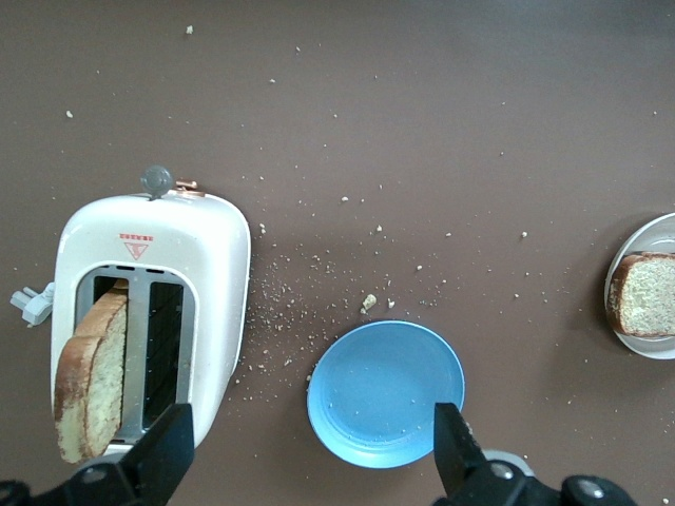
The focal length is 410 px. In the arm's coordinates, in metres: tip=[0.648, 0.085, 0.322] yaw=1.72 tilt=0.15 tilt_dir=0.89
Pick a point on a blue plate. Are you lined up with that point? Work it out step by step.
Blue plate: at (378, 382)
Going straight down, the gripper lands at: (304, 256)
Gap right in the picture ≈ 0.087 m
Gap up in the picture ≈ -0.165 m
Picture right, in the arm's axes = (cos(yaw), sin(yaw)) = (cos(1.72), sin(1.72)) = (-0.149, 0.989)
Picture up, in the arm's axes = (-sin(yaw), cos(yaw)) = (-0.989, -0.149)
Move = gap right × picture right + gap up × picture up = 0.087 × (-0.149, 0.989) + (-0.165) × (-0.989, -0.149) = (0.150, 0.111) m
Target = tip + move = (0.648, 0.085) + (0.150, 0.111) = (0.798, 0.196) m
Length of the move = √(0.150² + 0.111²) = 0.187 m
Lined up (within 0.02 m)? 0.187 ≥ 0.02, so no
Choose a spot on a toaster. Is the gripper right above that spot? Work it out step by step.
Toaster: at (176, 242)
Going straight down, the gripper lands at: (304, 256)
Gap right in the picture ≈ -0.096 m
Gap up in the picture ≈ 0.046 m
Picture right, in the arm's axes = (cos(yaw), sin(yaw)) = (cos(1.72), sin(1.72)) = (-0.149, 0.989)
Picture up, in the arm's axes = (-sin(yaw), cos(yaw)) = (-0.989, -0.149)
Move = gap right × picture right + gap up × picture up = -0.096 × (-0.149, 0.989) + 0.046 × (-0.989, -0.149) = (-0.031, -0.102) m
Target = tip + move = (0.648, 0.085) + (-0.031, -0.102) = (0.617, -0.017) m
Length of the move = √((-0.031)² + (-0.102)²) = 0.107 m
Lined up (within 0.02 m)? 0.107 ≥ 0.02, so no
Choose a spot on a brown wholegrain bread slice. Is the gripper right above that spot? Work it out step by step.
Brown wholegrain bread slice: at (90, 373)
Going straight down, the gripper lands at: (304, 256)
Gap right in the picture ≈ -0.138 m
Gap up in the picture ≈ -0.026 m
Picture right, in the arm's axes = (cos(yaw), sin(yaw)) = (cos(1.72), sin(1.72)) = (-0.149, 0.989)
Picture up, in the arm's axes = (-sin(yaw), cos(yaw)) = (-0.989, -0.149)
Move = gap right × picture right + gap up × picture up = -0.138 × (-0.149, 0.989) + (-0.026) × (-0.989, -0.149) = (0.046, -0.133) m
Target = tip + move = (0.648, 0.085) + (0.046, -0.133) = (0.694, -0.048) m
Length of the move = √(0.046² + (-0.133)²) = 0.141 m
Lined up (within 0.02 m)? 0.141 ≥ 0.02, so no
